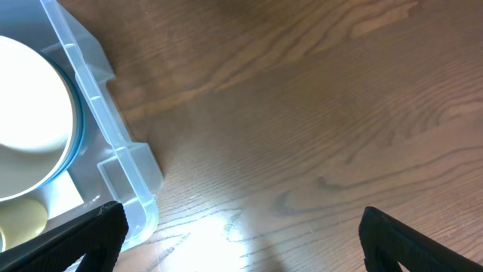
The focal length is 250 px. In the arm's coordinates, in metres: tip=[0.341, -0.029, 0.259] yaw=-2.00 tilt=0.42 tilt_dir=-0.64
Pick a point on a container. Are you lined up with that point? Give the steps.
Container: at (115, 173)
Going straight down, the gripper lands at: (223, 156)
Error right in the image: about -0.153 m
Error up in the image: about -0.024 m
Image right, in the arm's axes = (cos(yaw), sin(yaw)) = (cos(-2.00), sin(-2.00)) = (-0.416, -0.909)
Image up, in the arm's axes = (-sin(yaw), cos(yaw)) = (0.909, -0.416)
Move = error right * image right + error up * image up = -0.153 * (-0.416, -0.909) + (-0.024) * (0.909, -0.416) = (0.042, 0.149) m
Target = tip + move = (0.341, -0.029) + (0.042, 0.149) = (0.383, 0.120) m
Distance to move = sqrt(0.042^2 + 0.149^2) = 0.155 m
Lined up (within 0.02 m)? 0.155 >= 0.02, so no
